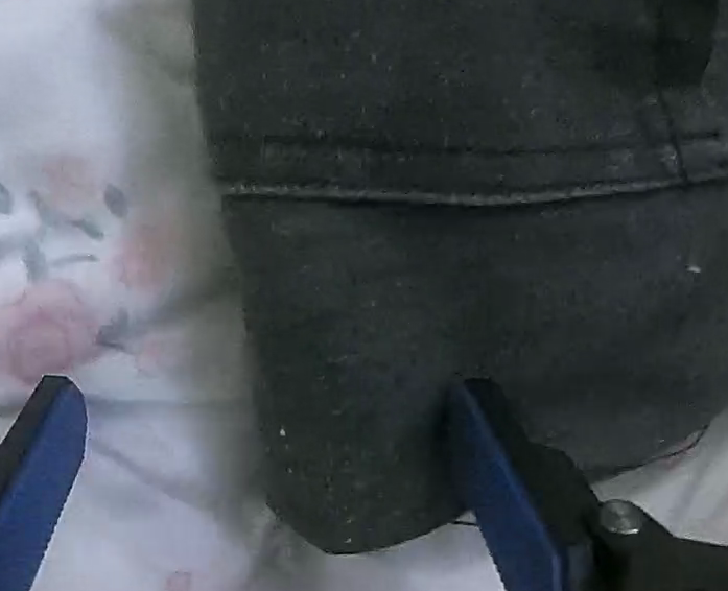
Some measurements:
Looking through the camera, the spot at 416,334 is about 111 mm away.
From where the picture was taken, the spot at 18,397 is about 108 mm away.
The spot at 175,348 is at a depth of 119 mm.
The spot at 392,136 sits 105 mm from the camera.
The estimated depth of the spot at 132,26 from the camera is 117 mm.
